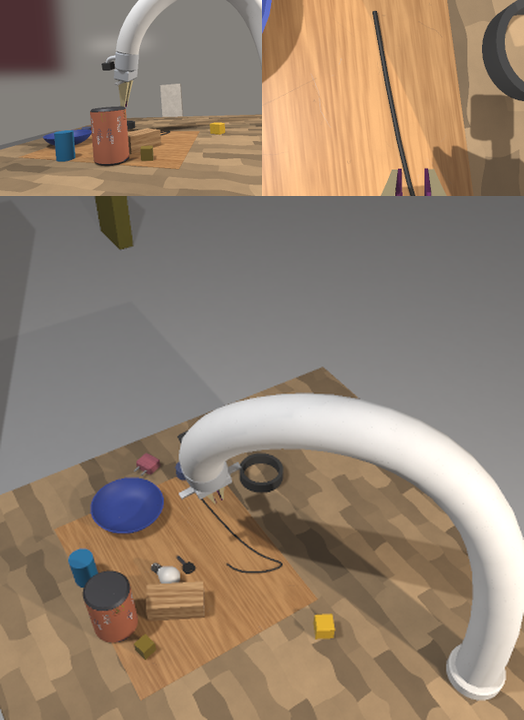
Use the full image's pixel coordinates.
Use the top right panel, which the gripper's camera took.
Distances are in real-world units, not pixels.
distance from the spot at pixel (x=272, y=193) to the spot at pixel (x=293, y=67) is roughly 3.6 in
Straight-line distance, the spot at pixel (x=374, y=38) to the spot at pixel (x=419, y=36): 1.5 in.
The spot at pixel (x=272, y=193) lies at roughly 7.8 in from the camera.
